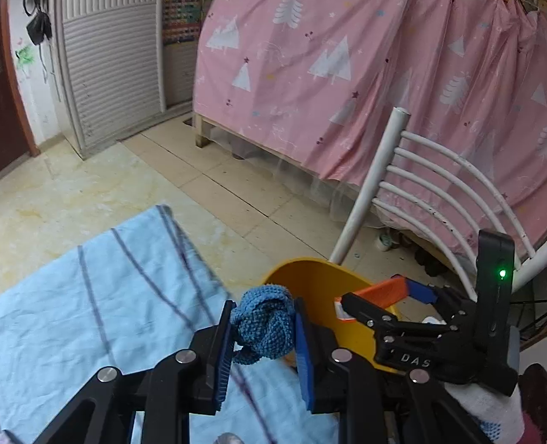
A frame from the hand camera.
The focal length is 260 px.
| more distant: the spot at column 312, row 333 or the yellow bin at column 317, row 281 | yellow bin at column 317, row 281 |
| distance the yellow bin at column 317, row 281 to the spot at column 189, row 186 (mm) | 1163 |
| camera-to-spot at column 191, row 175 distance (mm) | 1463 |
| nearer to lens (the spot at column 345, row 194 / the spot at column 326, row 286) | spot at column 326, row 286 |
| the spot at column 191, row 175–the spot at column 345, row 194 distance (mm) | 878 |
| camera range to the spot at column 189, row 186 (mm) | 1395 |
